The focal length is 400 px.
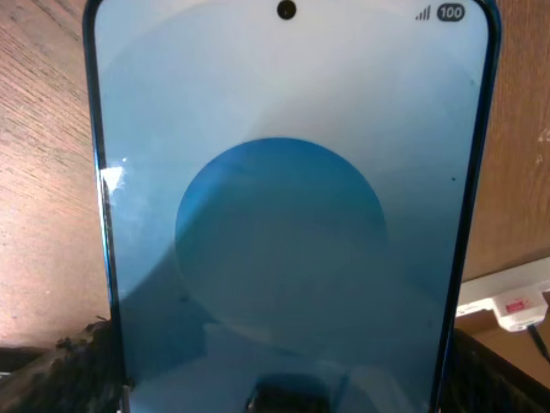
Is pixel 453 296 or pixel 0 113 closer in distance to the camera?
pixel 453 296

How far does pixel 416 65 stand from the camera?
6.6 cm

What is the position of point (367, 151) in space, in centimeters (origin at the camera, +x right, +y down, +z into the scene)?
(1.7, -1.0, 7.2)

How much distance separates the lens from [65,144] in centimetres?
17.3

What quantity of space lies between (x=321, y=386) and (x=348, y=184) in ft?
0.16

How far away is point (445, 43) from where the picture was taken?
64 millimetres

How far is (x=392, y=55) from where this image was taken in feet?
0.22

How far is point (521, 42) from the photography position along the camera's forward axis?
0.16 metres

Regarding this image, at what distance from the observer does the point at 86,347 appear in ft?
0.26

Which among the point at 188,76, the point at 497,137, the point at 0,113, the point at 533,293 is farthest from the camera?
the point at 533,293

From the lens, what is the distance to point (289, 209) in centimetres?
7.8

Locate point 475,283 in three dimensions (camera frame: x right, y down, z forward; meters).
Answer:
(0.229, 0.088, 0.447)

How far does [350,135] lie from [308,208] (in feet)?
0.05

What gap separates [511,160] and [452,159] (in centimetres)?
20.7

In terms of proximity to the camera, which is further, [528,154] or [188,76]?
[528,154]

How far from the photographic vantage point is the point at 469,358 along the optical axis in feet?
0.25

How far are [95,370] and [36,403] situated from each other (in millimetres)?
18

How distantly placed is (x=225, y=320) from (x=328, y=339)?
0.074ft

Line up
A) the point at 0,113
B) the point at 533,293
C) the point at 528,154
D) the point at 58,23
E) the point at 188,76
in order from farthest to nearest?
the point at 533,293
the point at 528,154
the point at 0,113
the point at 58,23
the point at 188,76

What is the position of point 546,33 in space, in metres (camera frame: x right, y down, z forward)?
(0.114, -0.072, 0.162)

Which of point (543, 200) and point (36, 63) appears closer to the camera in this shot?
point (36, 63)

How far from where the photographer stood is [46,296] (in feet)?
0.98

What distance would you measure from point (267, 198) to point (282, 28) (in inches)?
1.20
